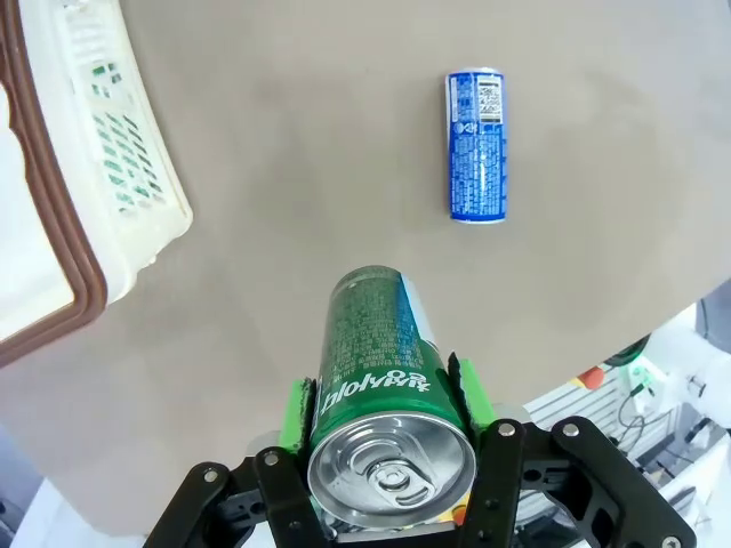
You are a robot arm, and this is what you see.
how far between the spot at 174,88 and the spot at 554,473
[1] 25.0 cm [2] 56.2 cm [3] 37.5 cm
3
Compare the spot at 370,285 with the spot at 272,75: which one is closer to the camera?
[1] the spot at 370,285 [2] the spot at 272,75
1
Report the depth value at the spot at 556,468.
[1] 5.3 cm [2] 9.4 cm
2
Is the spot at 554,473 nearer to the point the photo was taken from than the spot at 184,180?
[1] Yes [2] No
1
